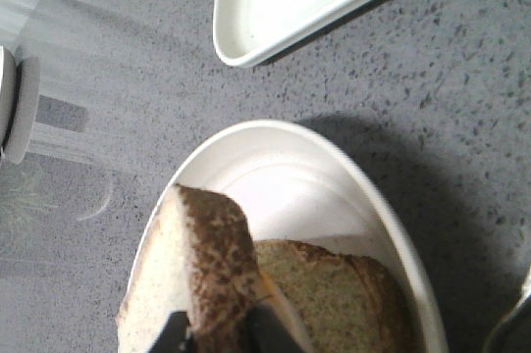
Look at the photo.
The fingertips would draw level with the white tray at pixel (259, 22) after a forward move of 14.7 centimeters.
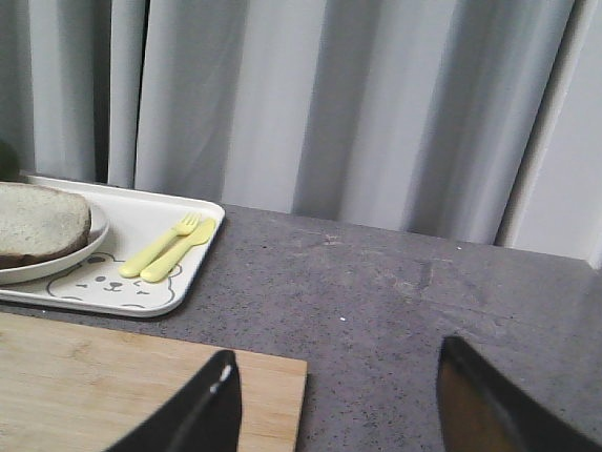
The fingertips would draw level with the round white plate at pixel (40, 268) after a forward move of 33.3 centimeters.
